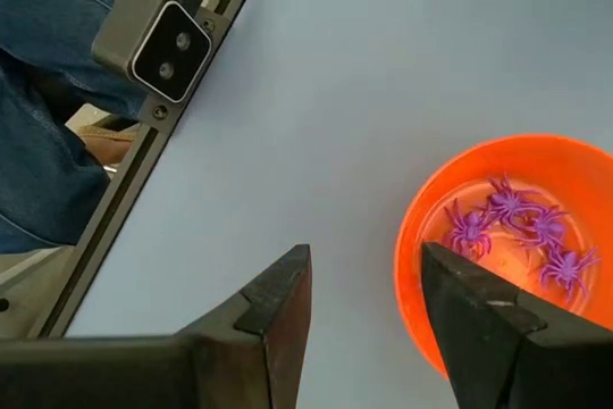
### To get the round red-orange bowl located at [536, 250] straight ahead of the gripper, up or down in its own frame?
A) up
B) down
B

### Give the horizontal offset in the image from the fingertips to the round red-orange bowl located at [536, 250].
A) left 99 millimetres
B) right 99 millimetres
B

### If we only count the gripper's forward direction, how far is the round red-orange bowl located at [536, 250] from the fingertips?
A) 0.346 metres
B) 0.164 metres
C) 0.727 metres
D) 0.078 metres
D

